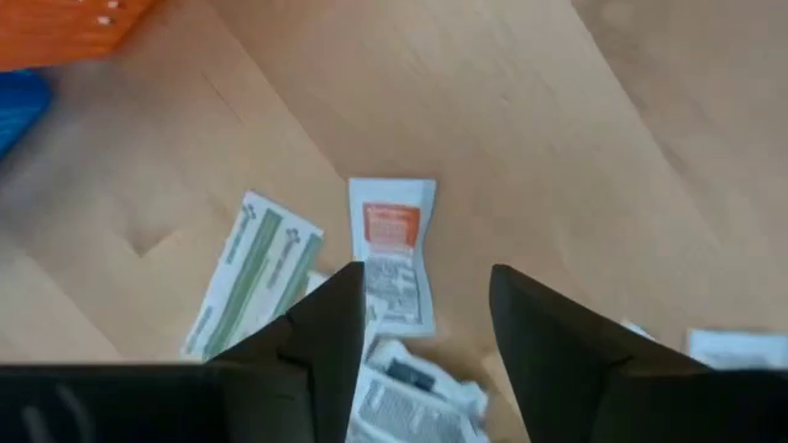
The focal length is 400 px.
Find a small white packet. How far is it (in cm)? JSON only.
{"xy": [392, 202], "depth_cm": 14.2}
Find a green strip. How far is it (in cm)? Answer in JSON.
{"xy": [248, 277], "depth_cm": 16.1}
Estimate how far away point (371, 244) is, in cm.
14.8
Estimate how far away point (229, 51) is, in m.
0.139
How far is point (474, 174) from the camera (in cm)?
13.6
